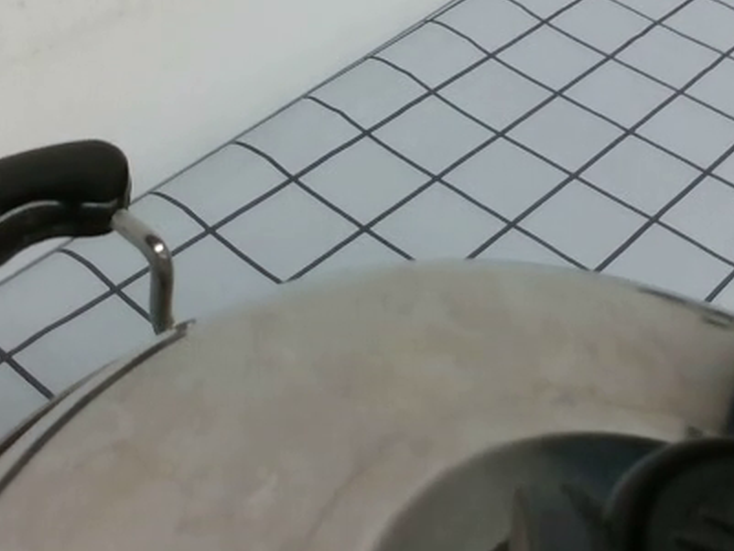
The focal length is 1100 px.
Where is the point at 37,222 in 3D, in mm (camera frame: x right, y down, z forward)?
(-68, -11, 228)

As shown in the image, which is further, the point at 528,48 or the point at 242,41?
the point at 528,48

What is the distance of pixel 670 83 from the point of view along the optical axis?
635 millimetres

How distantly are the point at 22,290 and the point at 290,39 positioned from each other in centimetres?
18.7

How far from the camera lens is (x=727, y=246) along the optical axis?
539mm

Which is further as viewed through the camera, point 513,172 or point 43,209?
point 513,172

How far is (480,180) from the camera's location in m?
0.551

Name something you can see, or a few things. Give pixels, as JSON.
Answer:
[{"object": "lid", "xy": [211, 517]}]

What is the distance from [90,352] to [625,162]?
0.303 m

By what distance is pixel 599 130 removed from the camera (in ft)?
1.941

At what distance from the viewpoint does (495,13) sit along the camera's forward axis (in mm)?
672

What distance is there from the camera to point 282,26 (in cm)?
51.3

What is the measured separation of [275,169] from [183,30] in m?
0.105

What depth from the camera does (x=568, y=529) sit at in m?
0.099

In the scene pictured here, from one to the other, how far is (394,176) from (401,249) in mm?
53

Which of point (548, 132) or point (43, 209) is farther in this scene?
point (548, 132)

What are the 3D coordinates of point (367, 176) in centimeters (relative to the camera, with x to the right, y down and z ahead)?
(0.0, -4.9, 54.6)

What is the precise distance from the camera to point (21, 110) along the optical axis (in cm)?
39.1
